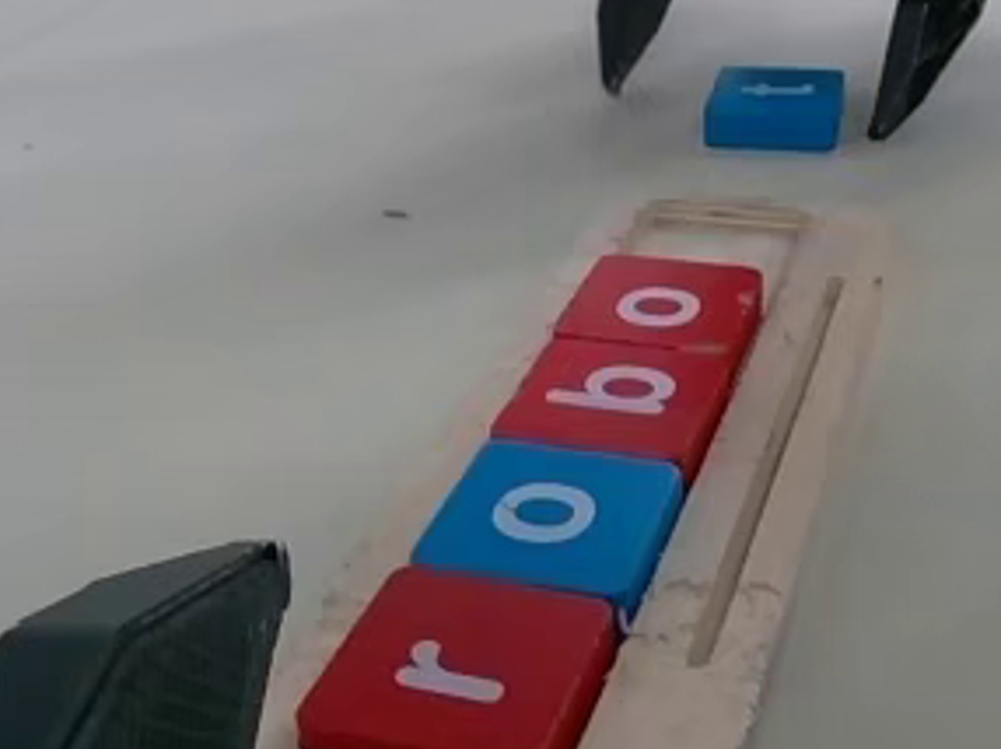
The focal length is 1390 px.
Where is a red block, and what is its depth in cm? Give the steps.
Pixel: (467, 680)
Edge pixels: (336, 653), (589, 707)
Span in the image = √((589 − 336)² + (707 − 653)²) = 259 px
Real span ≈ 3.6 cm
Distance = focal length × real span ÷ span in the image = 1390 × 3.6 ÷ 259 = 19.3 cm
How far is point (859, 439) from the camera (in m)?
0.249
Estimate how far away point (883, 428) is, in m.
0.252
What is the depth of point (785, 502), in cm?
22.1
